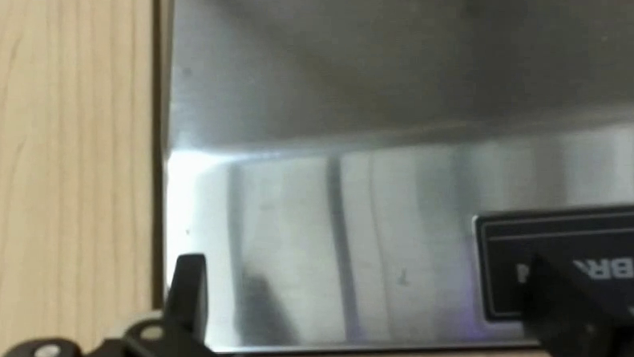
From the viewpoint of this shot, is pixel column 410, row 169 under 16 in away? (Y/N)
Y
How far is the panel located at column 508, row 249 from me, looking through this camera?
about 6.8 in
Estimate how far pixel column 177, row 66 lies from the panel located at column 508, row 249 in the physical scene.
about 4.2 in
